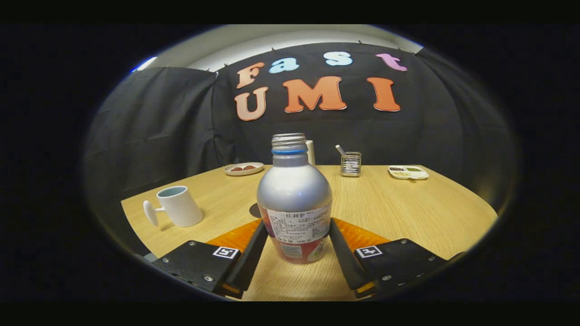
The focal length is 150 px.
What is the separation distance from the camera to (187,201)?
0.788ft

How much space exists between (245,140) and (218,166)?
351mm

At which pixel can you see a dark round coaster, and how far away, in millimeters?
(254, 211), 332 millimeters

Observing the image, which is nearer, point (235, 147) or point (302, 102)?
point (302, 102)

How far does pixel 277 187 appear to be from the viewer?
0.106 metres

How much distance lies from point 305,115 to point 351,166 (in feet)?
1.542

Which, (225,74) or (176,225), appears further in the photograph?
(225,74)

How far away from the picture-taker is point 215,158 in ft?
3.529

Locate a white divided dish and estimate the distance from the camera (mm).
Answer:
[408,172], 455 mm

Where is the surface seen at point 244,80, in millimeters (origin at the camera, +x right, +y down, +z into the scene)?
(-374, -757, 868)

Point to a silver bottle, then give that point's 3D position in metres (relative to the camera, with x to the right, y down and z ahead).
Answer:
(295, 190), at (0.001, 0.018, 0.103)

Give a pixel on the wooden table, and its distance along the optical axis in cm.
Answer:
[407,208], 24.9 cm

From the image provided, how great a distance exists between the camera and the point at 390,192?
0.345 metres

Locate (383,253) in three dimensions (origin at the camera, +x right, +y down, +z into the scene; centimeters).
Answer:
(5.5, 6.0, 6.5)

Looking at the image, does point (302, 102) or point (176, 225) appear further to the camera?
point (302, 102)

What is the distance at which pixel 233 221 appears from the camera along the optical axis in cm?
28.0

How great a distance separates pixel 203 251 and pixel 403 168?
684mm

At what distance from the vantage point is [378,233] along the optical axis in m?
0.196

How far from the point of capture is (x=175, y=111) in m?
0.696

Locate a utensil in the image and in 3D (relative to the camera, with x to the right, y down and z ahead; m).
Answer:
[350, 163], at (0.213, -0.023, 0.530)

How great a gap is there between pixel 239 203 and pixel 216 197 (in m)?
0.108

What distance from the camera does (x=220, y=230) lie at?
0.242m

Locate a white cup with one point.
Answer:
(179, 206)
